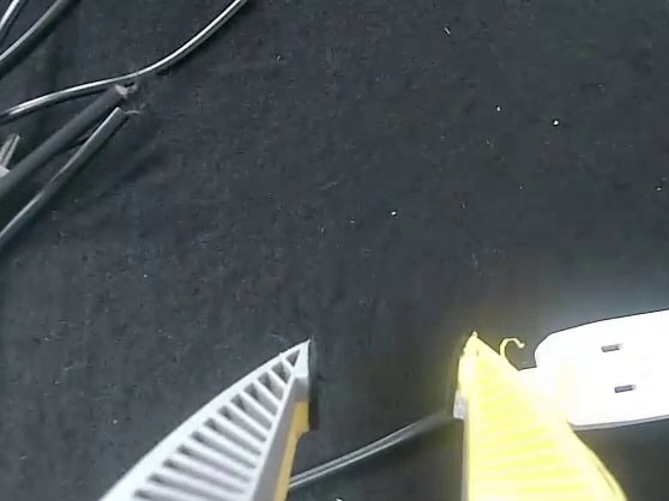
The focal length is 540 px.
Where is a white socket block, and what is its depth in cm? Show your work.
Pixel: (637, 366)
Opposite edges: (624, 316), (642, 422)
Size in pixels = sqrt((642 - 624)^2 + (422 - 316)^2) = 108 px
Physical size ≈ 3.1 cm
Distance = focal length * physical size / size in pixels = 540 * 3.1 / 108 = 15.5 cm
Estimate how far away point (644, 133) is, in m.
0.218
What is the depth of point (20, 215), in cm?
19.6
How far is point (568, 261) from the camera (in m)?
0.194
